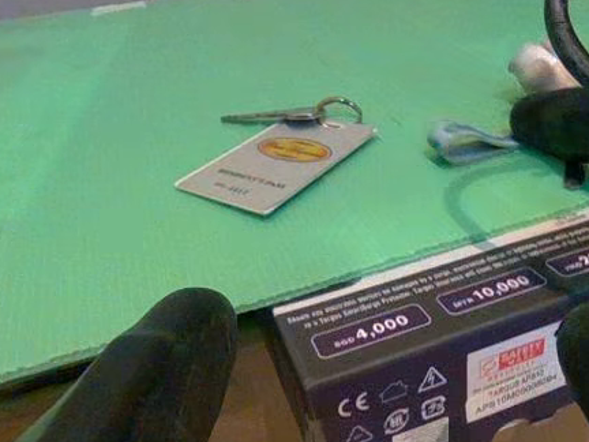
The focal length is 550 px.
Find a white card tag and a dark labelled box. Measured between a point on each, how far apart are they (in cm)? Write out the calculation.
White card tag: at (266, 171), depth ≈ 23.7 cm
Dark labelled box: at (408, 363), depth ≈ 16.0 cm
Offset in the image plane ≈ 8.9 cm
Depth offset = 23.7 − 16.0 = 7.7 cm
Distance = √(offset in the image plane² + depth offset²) = √(8.9² + 7.7²) = 11.8 cm
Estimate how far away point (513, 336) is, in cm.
17.1
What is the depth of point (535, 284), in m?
0.179
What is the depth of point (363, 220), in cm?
21.1
